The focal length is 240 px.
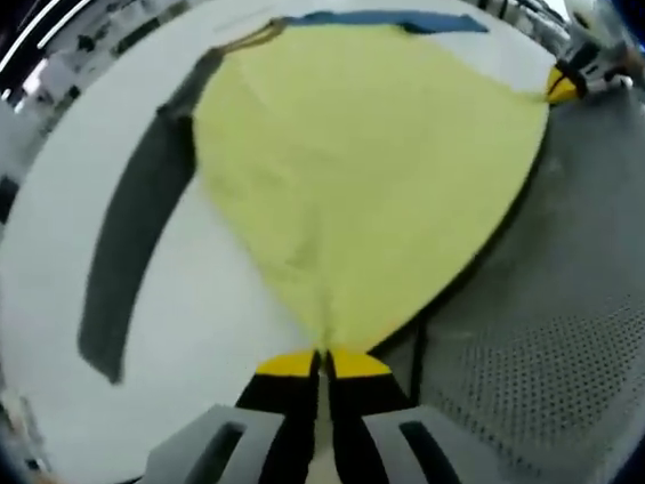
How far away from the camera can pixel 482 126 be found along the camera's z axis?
18.3cm

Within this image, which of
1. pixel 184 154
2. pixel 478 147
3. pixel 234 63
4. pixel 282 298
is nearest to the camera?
pixel 282 298

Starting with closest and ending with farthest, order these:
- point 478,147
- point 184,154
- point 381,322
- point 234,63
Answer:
point 381,322 < point 478,147 < point 184,154 < point 234,63

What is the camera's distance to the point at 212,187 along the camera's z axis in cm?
18.4

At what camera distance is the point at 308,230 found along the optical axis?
0.522 ft

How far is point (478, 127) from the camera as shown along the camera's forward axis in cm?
18.2

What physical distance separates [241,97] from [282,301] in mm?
215

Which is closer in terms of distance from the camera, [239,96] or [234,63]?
[239,96]

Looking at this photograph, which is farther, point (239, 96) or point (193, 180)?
point (239, 96)

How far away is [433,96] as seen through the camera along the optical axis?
19.8cm

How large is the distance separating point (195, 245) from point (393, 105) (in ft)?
0.695

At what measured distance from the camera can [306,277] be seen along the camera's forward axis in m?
0.146

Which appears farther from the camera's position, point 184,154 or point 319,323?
point 184,154

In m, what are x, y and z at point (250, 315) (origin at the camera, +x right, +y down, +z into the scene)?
(-0.048, 0.049, 0.151)

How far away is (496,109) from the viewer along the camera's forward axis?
0.191 meters

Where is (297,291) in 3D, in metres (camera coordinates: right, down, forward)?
(-0.015, 0.030, 0.146)

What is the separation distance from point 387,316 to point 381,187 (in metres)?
0.088

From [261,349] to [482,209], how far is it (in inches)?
7.23

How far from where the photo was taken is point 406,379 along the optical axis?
12.4cm

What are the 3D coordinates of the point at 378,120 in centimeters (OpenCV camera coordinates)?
(4.9, -10.6, 19.0)

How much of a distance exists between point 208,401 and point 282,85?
0.979 feet

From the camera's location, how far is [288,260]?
0.153m

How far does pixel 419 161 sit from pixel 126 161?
0.327 meters
